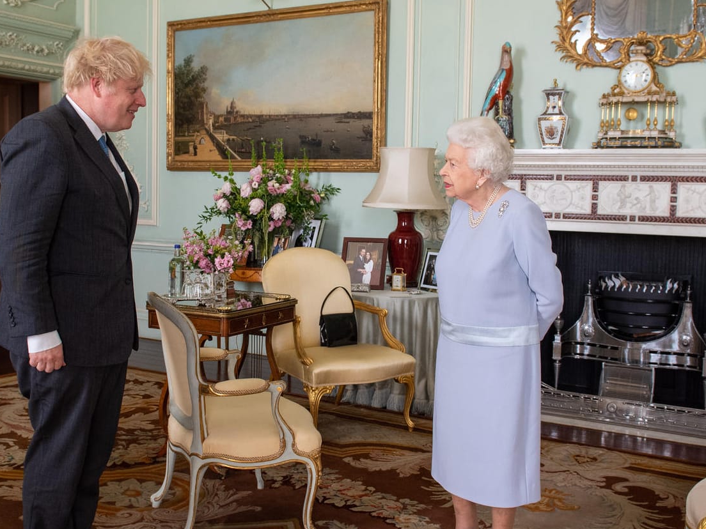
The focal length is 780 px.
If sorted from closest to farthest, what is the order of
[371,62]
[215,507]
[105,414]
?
[105,414] < [215,507] < [371,62]

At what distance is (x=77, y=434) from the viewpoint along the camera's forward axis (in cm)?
232

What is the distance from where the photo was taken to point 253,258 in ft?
19.2

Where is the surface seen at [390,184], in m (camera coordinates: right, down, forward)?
(0.24, -0.52, 5.14)

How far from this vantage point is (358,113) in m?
5.95

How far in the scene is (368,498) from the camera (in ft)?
11.3

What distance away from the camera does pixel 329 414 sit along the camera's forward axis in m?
4.77

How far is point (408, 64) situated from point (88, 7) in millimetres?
3285

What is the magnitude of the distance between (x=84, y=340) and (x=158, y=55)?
16.7 ft

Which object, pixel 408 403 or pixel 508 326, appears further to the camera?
pixel 408 403

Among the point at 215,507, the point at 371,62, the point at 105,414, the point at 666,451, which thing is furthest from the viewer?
the point at 371,62

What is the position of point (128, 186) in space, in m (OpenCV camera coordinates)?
(-0.74, -0.26, 2.54)

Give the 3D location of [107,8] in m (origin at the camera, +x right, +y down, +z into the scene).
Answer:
(-2.25, -2.34, 7.07)

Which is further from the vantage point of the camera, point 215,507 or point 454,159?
point 215,507

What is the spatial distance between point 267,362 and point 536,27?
3091 millimetres

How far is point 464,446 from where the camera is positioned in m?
2.64

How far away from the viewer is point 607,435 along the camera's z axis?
4593 millimetres

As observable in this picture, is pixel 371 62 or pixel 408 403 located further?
pixel 371 62

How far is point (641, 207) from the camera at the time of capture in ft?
15.9

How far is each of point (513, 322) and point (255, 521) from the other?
1388mm

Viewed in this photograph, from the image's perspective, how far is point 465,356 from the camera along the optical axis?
2.63 m

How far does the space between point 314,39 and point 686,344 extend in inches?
136

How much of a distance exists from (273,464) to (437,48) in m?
3.66
